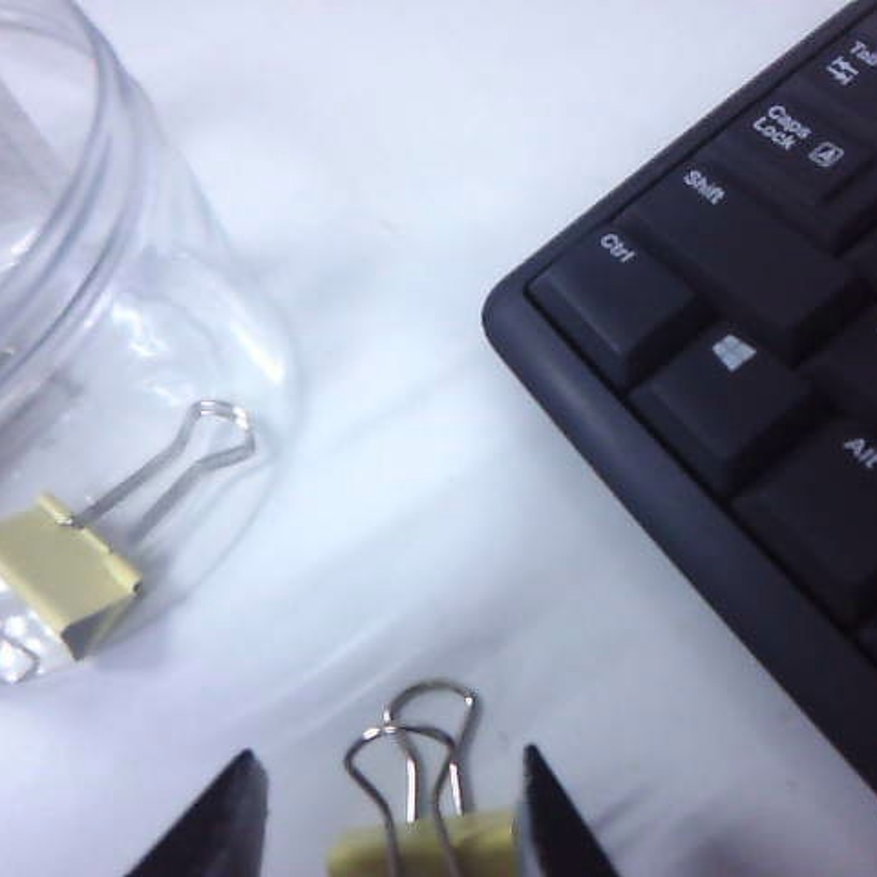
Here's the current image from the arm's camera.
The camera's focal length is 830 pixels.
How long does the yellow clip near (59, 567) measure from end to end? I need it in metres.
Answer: It's 0.027 m long.
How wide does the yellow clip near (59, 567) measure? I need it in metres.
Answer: roughly 0.016 m
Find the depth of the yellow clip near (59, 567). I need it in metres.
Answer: About 0.145 m.
